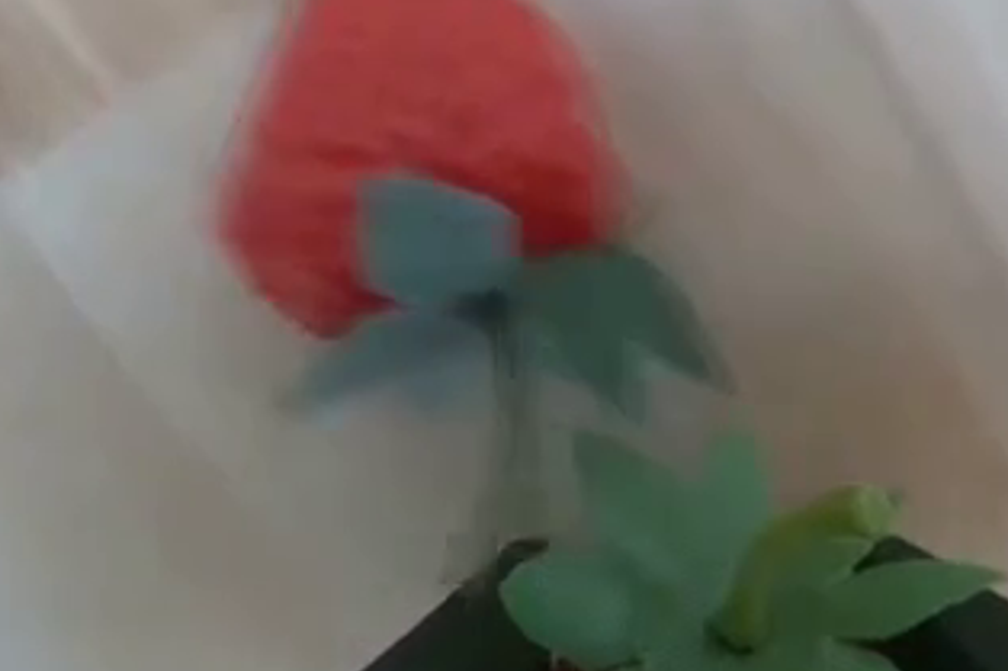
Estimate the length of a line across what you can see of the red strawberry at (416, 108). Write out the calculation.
Actual span ≈ 3.2 cm
Edges: (229, 175), (573, 53)
Span in pixels = √((573 - 229)² + (175 - 53)²) = 365 px
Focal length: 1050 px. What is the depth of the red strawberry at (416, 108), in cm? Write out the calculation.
Distance from the camera = focal length · actual span / span in pixels = 1050 · 3.2 / 365 = 9.2 cm
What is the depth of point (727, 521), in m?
0.09
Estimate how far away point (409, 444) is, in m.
0.11
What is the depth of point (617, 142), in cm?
10.4
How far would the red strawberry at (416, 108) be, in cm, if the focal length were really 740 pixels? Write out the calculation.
Distance from the camera = focal length · actual span / span in pixels = 740 · 3.2 / 365 = 6.5 cm
